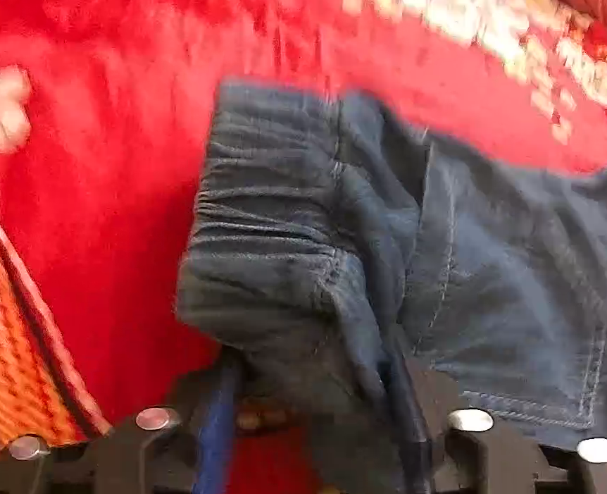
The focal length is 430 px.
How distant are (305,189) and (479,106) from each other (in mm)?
202

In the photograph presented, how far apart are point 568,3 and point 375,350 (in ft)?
2.128

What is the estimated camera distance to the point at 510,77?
296 millimetres

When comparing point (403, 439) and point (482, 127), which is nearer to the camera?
point (403, 439)

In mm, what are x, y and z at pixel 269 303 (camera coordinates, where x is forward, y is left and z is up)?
(98, 8, -13)

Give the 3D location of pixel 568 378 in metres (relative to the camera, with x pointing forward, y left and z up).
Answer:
(0.139, -0.101, -0.051)

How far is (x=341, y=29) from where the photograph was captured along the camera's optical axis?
264mm

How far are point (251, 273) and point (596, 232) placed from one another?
0.676 ft

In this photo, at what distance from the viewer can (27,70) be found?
176 mm

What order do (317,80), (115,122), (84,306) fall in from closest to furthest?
(84,306) < (115,122) < (317,80)

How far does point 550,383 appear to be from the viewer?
0.433 feet

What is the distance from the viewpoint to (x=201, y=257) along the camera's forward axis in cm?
10.1

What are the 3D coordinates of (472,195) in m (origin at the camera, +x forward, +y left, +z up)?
(0.175, -0.072, 0.022)

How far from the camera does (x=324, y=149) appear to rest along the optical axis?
118 millimetres

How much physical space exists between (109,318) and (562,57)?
464 millimetres

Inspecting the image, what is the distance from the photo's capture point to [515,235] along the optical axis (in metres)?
0.171

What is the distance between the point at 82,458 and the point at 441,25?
362 mm

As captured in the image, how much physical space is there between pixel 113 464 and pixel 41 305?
7.9cm

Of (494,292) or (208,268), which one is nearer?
(208,268)

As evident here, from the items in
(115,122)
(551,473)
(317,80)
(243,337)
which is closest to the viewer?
(551,473)

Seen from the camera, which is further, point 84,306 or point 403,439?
point 84,306

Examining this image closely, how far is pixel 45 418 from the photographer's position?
4.02 inches

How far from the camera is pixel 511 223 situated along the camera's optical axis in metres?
0.174
